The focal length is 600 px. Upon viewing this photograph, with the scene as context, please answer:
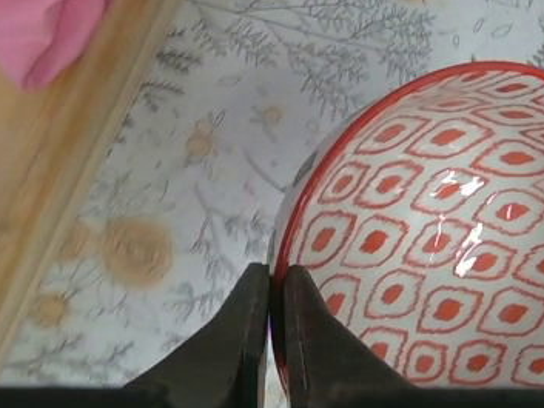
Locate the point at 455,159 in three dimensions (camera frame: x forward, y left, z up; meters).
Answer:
(0.171, -0.053, 0.013)

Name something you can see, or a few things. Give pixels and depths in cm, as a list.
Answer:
- red-white bowl [472, 231]: 18.2 cm

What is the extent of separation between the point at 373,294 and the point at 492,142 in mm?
56

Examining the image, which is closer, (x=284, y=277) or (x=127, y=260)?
(x=284, y=277)

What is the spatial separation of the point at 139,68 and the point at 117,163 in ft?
0.171

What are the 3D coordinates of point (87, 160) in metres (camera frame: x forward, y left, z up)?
(0.295, 0.090, 0.021)

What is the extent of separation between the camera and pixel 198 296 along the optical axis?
322 millimetres

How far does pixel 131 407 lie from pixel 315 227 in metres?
0.130

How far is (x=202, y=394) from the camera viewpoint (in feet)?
0.239

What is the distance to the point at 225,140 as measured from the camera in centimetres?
32.2

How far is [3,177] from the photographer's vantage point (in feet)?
1.024

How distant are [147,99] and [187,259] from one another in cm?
8.8

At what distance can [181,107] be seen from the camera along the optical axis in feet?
1.056

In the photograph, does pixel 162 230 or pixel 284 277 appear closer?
pixel 284 277

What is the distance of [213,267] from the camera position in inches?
12.69

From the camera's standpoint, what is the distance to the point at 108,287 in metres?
0.321

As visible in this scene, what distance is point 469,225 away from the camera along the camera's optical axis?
18.2cm

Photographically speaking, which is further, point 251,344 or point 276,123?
point 276,123
